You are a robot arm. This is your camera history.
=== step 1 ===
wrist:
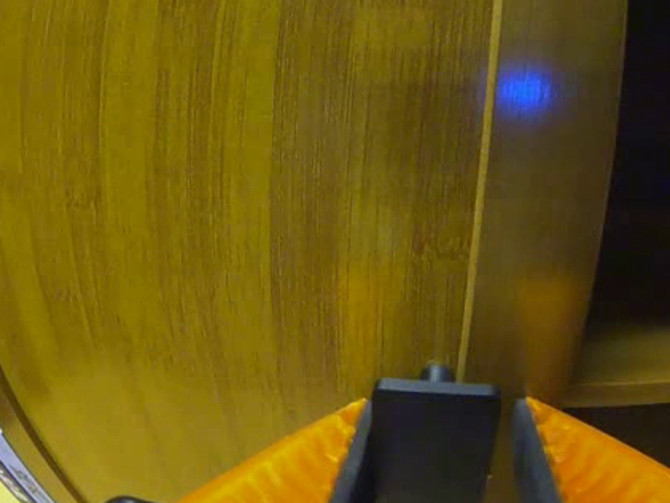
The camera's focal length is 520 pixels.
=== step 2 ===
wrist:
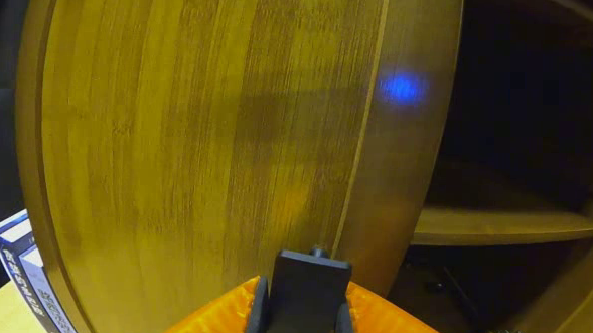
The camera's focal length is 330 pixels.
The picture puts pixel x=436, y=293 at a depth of five hundred seven millimetres.
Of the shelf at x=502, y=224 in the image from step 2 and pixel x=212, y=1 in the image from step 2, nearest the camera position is pixel x=212, y=1 in the image from step 2.
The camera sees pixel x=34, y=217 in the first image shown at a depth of one hundred seventy millimetres.
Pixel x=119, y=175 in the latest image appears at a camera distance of one hundred sixty-five millimetres.
